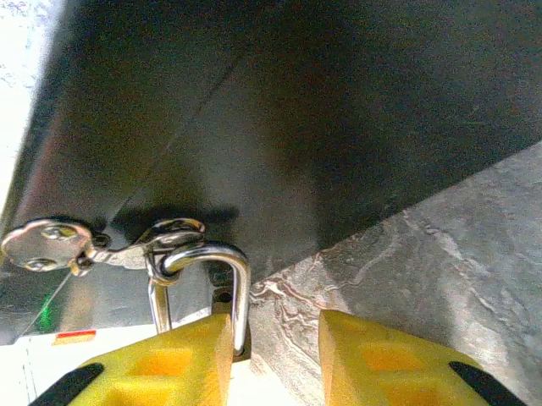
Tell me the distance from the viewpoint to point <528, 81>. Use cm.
About 5.5 cm.
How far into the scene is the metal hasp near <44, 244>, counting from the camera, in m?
0.063 m, roughly.
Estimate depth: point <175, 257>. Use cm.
7.6 cm, roughly.
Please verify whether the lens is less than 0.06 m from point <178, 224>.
No.
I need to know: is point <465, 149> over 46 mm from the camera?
Yes.
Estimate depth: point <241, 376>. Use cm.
13.3 cm, roughly.
